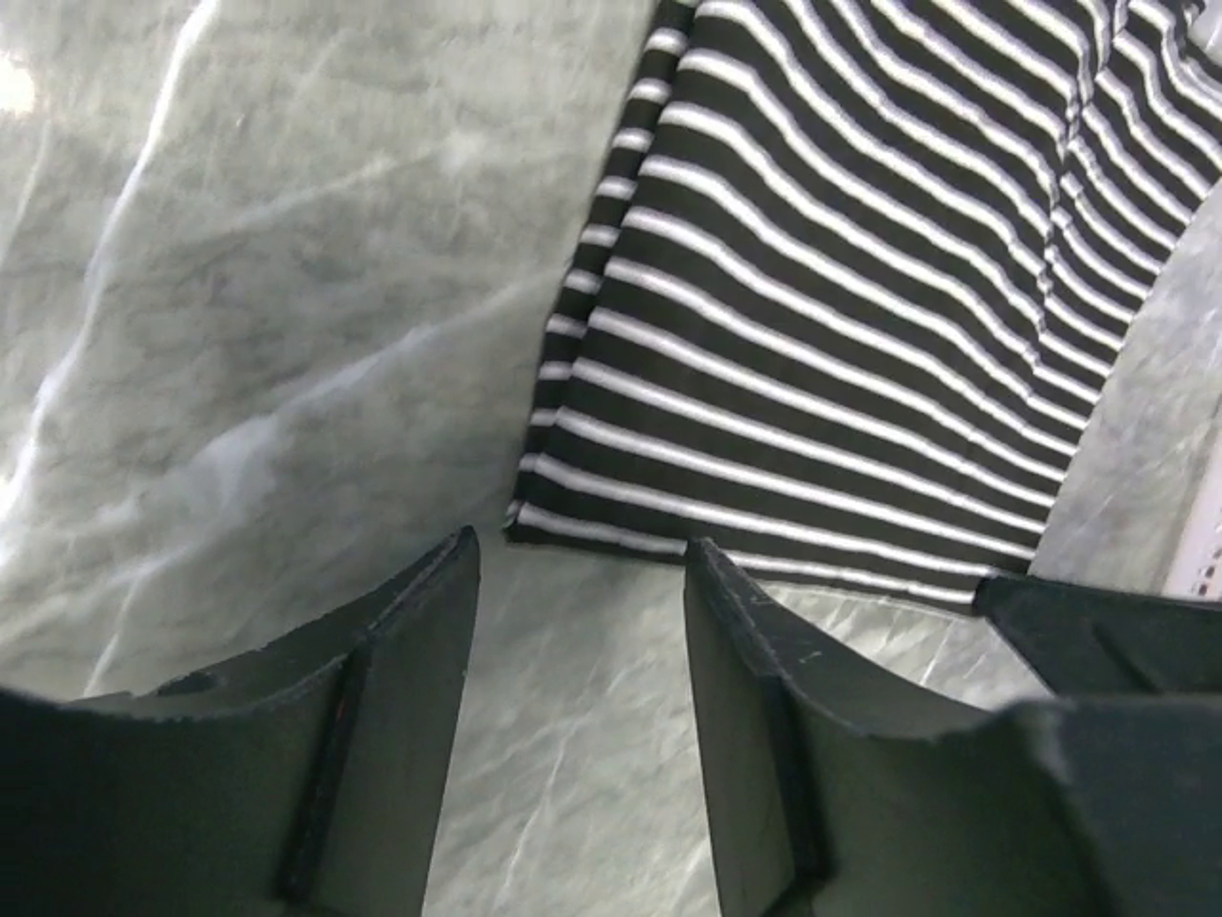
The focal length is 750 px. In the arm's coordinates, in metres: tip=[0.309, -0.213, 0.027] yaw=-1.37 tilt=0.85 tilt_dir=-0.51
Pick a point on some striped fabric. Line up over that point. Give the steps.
Striped fabric: at (881, 234)
Spot straight below the gripper: (557, 540)
Error right in the picture ≈ 0.079 m
Error up in the picture ≈ 0.062 m
Picture right, in the arm's axes = (cos(yaw), sin(yaw)) = (cos(-1.37), sin(-1.37)) = (0.199, -0.980)
Picture up, in the arm's axes = (-sin(yaw), cos(yaw)) = (0.980, 0.199)
Move = error right × picture right + error up × picture up = 0.079 × (0.199, -0.980) + 0.062 × (0.980, 0.199) = (0.076, -0.065) m
Goal = tip + move = (0.309, -0.213) + (0.076, -0.065) = (0.385, -0.278) m
Length of the move = √(0.076² + (-0.065)²) = 0.100 m
Lined up to begin with (within 0.02 m)? 0.100 ≥ 0.02, so no
